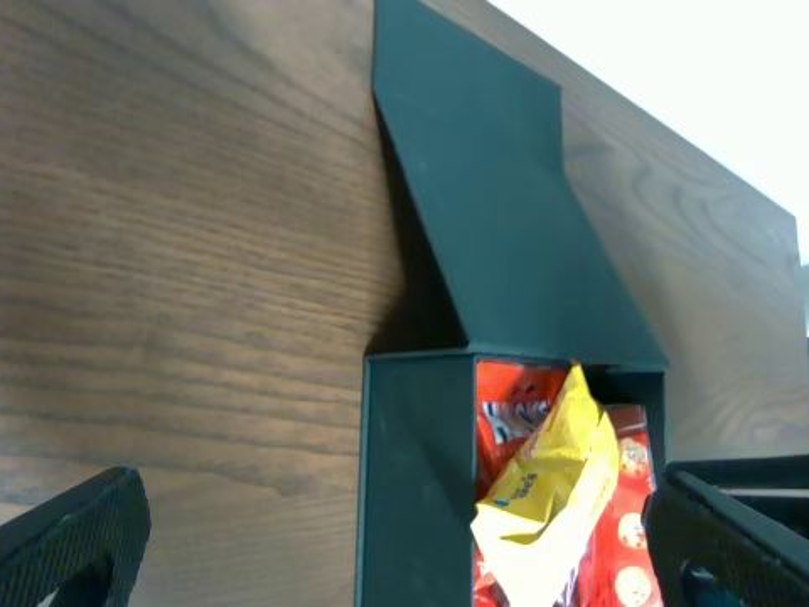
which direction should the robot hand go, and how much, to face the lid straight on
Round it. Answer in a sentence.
Move 5cm right and 3cm up to align with the lid.
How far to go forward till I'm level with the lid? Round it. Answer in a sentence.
That'd be 34cm.
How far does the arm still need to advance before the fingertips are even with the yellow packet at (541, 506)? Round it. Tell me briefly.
11cm.
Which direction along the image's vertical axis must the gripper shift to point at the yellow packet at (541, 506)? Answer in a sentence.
That's a move down.
